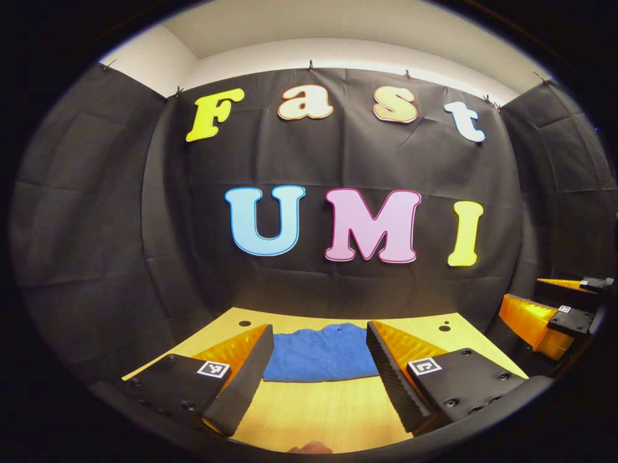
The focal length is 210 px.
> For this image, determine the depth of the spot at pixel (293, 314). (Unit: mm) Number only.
854
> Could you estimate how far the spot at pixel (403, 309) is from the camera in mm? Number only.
753
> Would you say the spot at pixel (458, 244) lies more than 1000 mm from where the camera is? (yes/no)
no
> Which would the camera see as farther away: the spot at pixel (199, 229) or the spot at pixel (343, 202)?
spot at pixel (199, 229)
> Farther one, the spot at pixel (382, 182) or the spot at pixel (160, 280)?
spot at pixel (160, 280)
